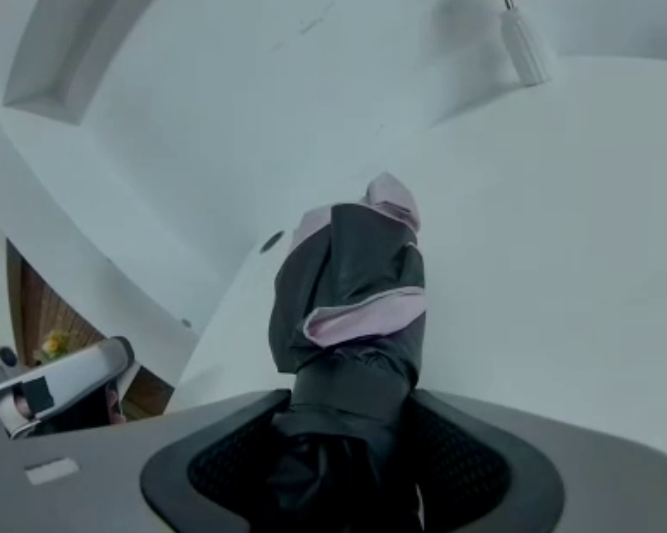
**the umbrella seen at 354,294 further than 6 cm from cam**
Yes

**Say the depth of point 154,57. Round it.**
The photo places point 154,57 at a depth of 41 cm.

**Looking at this photo, is point 173,361 farther from the camera than point 573,237?**
Yes

**Which is farther from the spot the photo was taken from, point 316,164 or point 528,76?**
Looking at point 316,164 and point 528,76, the one further back is point 316,164.

**If you measured straight from point 316,164 to the umbrella seen at 354,294 with a ruler, what would you get? Round it.**
Straight-line distance, point 316,164 to the umbrella seen at 354,294: 48 cm.

